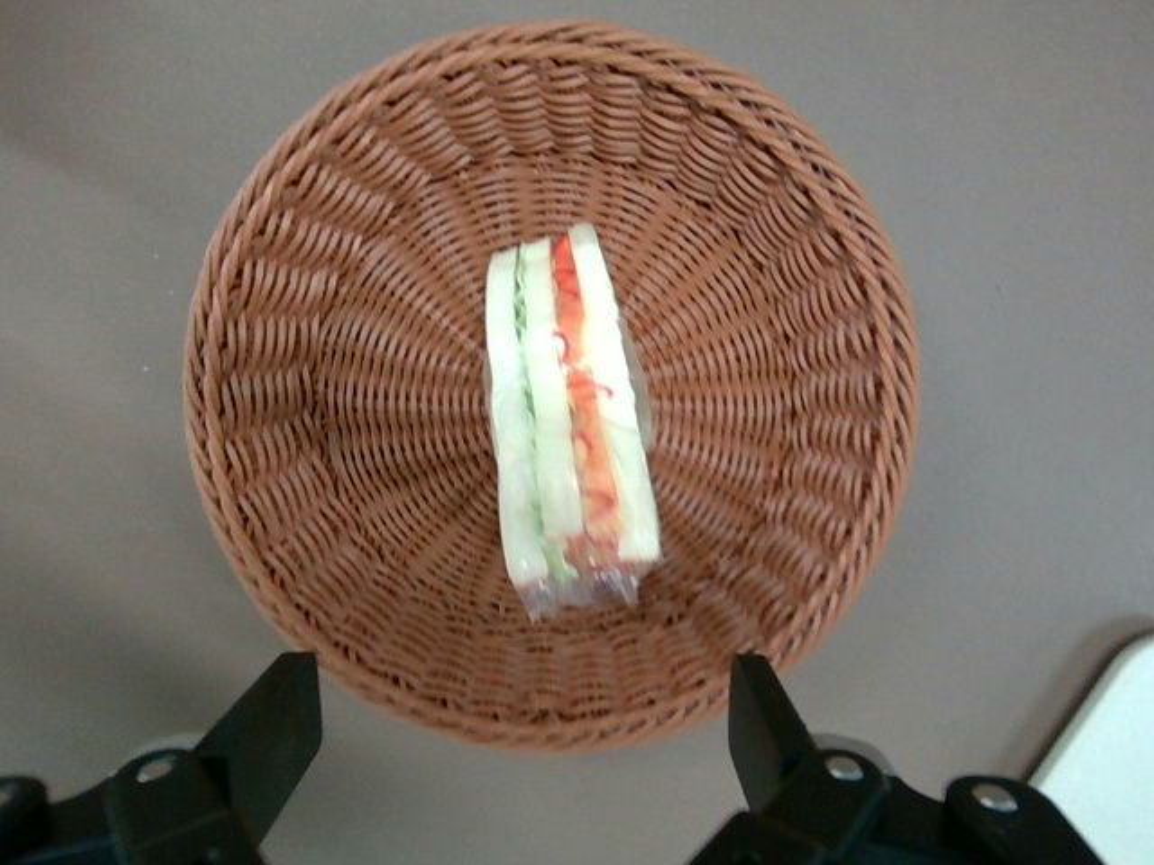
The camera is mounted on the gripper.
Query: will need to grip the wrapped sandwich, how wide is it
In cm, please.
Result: 4.9 centimetres.
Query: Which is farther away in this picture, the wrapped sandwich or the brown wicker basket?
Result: The brown wicker basket.
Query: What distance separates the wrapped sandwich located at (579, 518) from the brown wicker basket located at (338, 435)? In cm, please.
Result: 15.7 centimetres.
